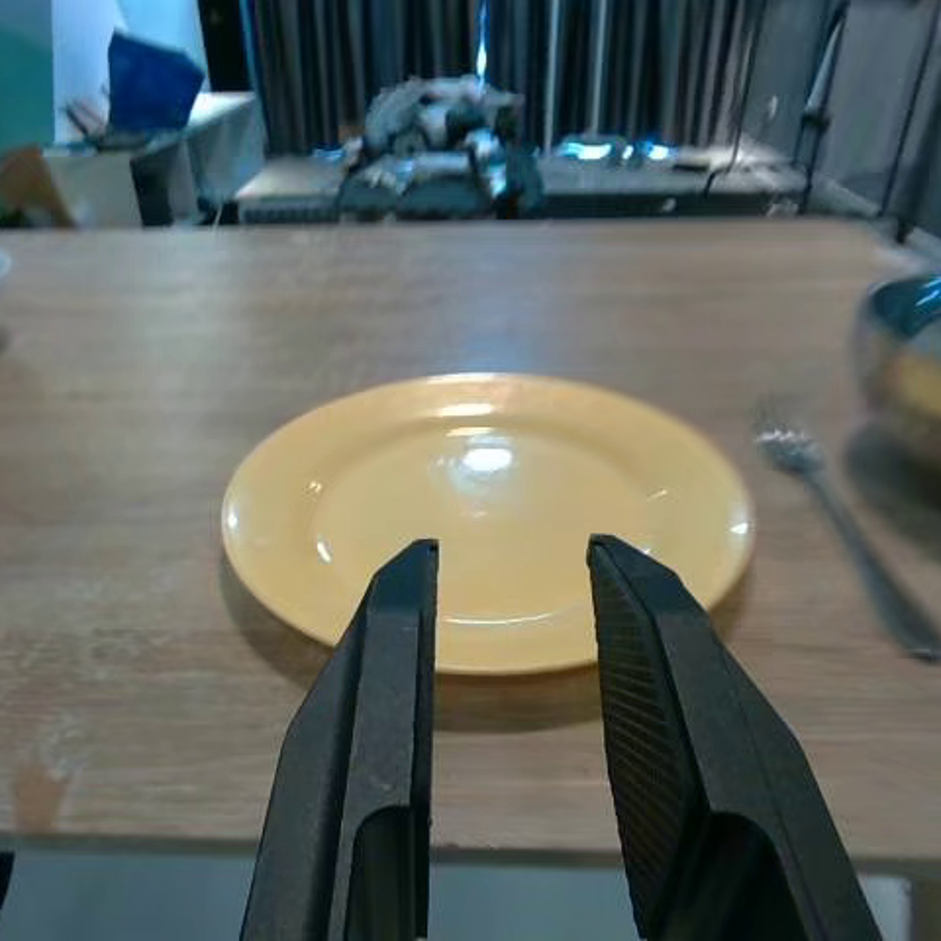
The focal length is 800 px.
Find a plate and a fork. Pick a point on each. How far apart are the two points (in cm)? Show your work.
Plate: pixel (508, 469), depth ≈ 34.9 cm
Fork: pixel (783, 440), depth ≈ 37.8 cm
Offset across the image ≈ 13.3 cm
Depth offset = 37.8 - 34.9 = 2.9 cm
Straight-line distance = √(offset across the image² + depth offset²) = √(13.3² + 2.9²) = 13.6 cm
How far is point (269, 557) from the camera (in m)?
0.290
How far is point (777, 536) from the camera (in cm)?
31.3
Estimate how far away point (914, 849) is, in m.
0.203
